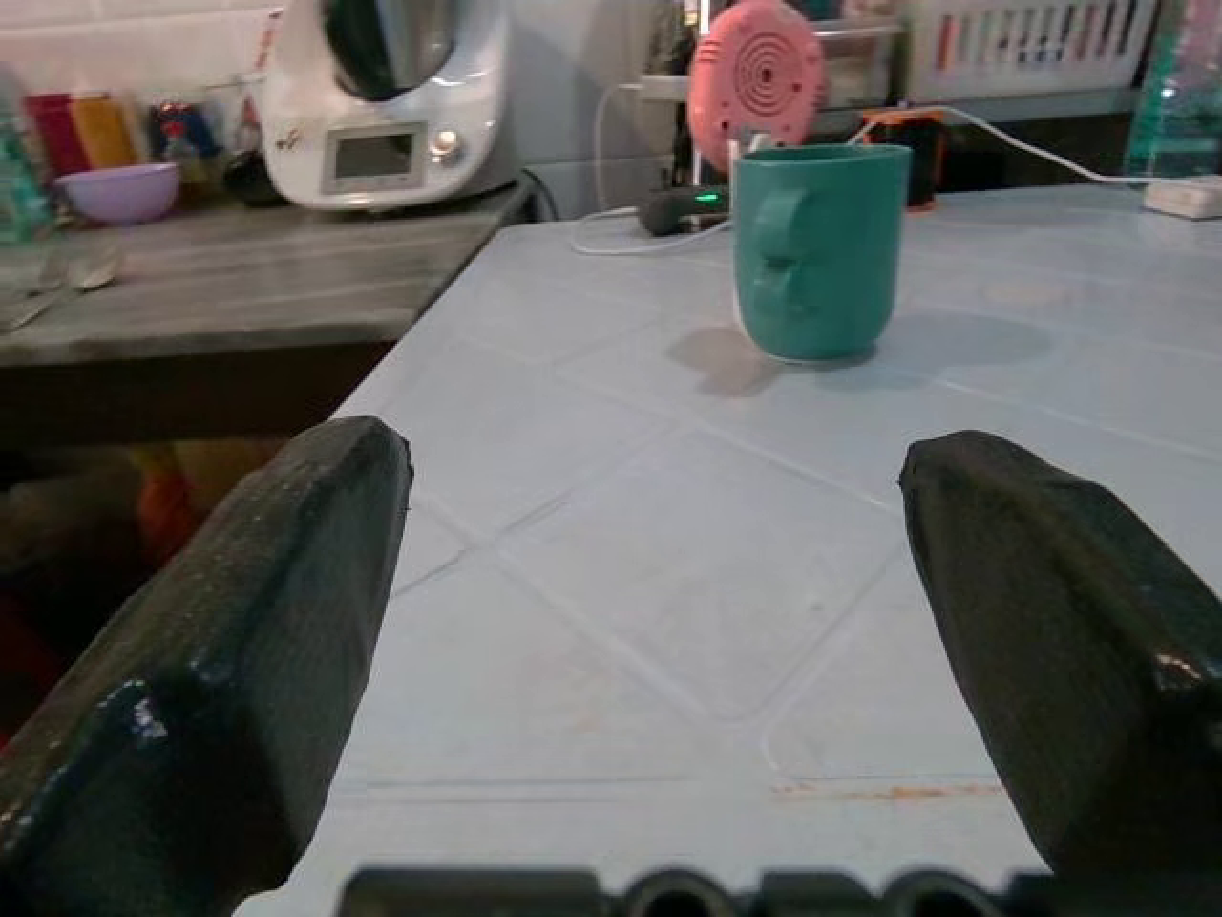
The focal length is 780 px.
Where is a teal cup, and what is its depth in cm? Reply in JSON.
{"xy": [816, 209], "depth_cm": 34.0}
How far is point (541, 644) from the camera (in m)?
0.218
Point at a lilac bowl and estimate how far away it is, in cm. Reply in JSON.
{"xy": [125, 195], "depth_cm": 99.1}
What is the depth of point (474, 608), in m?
0.235
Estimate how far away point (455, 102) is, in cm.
87.8
